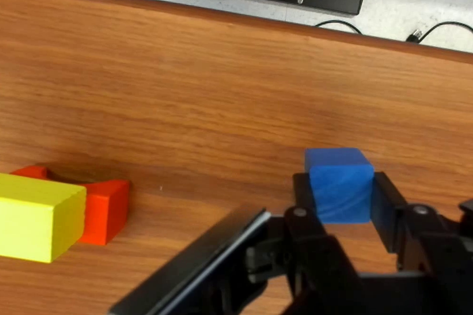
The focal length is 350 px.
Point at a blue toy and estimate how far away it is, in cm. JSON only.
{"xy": [340, 191], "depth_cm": 17.1}
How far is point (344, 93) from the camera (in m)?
0.210
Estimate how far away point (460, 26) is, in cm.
94.9
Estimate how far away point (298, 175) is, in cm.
16.3
